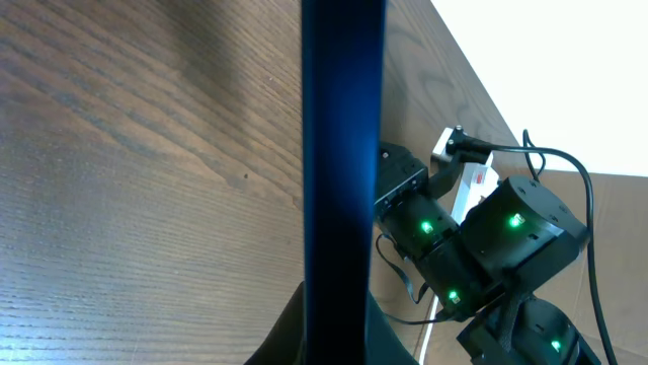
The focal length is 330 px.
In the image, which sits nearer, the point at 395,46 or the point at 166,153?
the point at 166,153

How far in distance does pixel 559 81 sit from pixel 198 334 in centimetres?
70.3

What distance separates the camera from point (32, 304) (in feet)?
0.692

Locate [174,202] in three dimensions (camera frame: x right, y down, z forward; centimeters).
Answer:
(-12.3, 1.6, 26.5)

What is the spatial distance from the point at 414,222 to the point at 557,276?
2.666 ft

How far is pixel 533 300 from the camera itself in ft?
0.874

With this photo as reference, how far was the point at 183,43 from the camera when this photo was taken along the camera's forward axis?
25.2 centimetres

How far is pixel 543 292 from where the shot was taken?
2.889ft

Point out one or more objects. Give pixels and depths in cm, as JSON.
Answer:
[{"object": "socket", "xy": [471, 188], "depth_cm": 61.3}, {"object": "phone", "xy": [343, 152], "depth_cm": 5.2}]

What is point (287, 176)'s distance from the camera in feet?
1.119

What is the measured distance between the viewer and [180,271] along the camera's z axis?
277mm

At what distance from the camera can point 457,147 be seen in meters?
0.321

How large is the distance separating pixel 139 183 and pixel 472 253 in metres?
0.260

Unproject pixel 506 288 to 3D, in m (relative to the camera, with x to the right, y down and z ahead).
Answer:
(0.137, 0.080, 0.248)

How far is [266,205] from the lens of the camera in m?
0.329

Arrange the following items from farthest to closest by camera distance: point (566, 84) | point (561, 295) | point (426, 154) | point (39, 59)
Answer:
point (561, 295) > point (566, 84) > point (426, 154) > point (39, 59)

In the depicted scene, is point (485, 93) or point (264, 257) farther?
point (485, 93)

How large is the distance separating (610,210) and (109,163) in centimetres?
106.0
